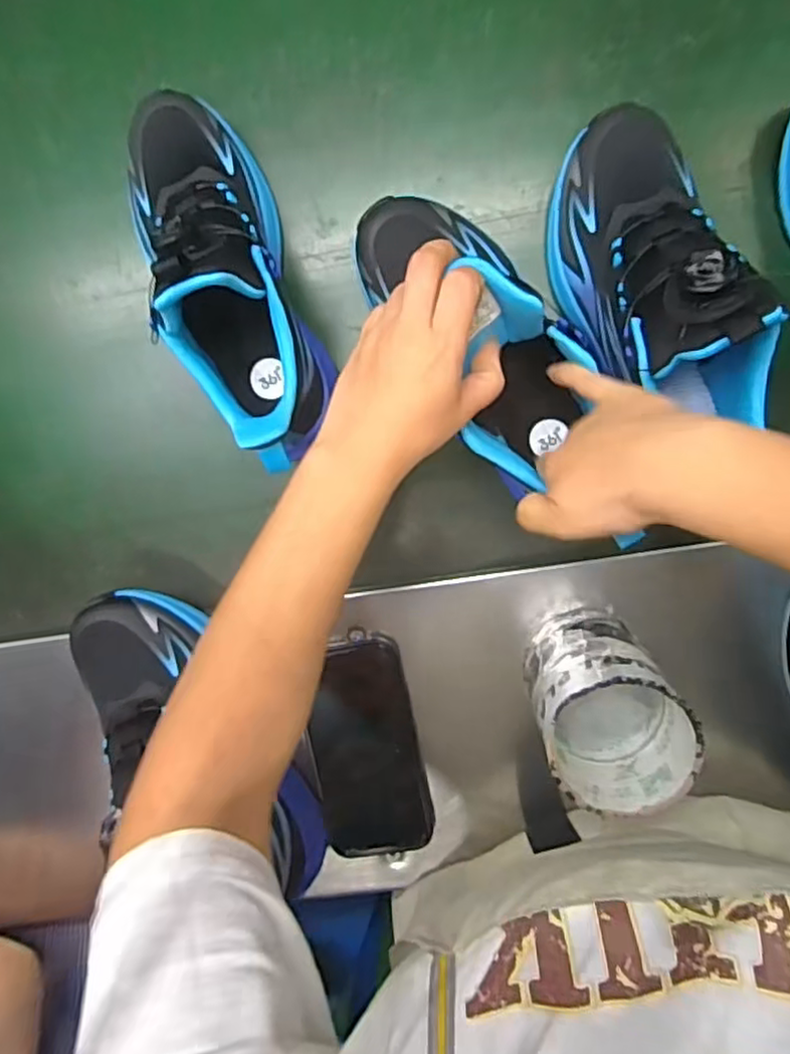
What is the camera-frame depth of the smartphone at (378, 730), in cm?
49.5
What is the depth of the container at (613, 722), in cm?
41.7
